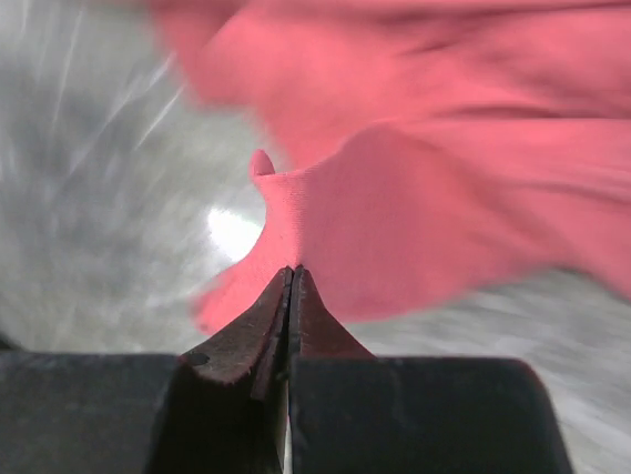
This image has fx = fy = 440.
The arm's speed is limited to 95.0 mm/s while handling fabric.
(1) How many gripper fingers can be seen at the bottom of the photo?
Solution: There are two gripper fingers.
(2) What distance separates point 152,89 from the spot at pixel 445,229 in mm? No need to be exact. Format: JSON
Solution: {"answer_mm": 207}
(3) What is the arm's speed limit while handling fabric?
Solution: The speed limit is 95.0 mm/s.
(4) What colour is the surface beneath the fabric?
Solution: Grey
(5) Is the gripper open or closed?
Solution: Closed, or nearly so
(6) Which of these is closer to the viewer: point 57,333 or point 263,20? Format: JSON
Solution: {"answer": "point 263,20"}
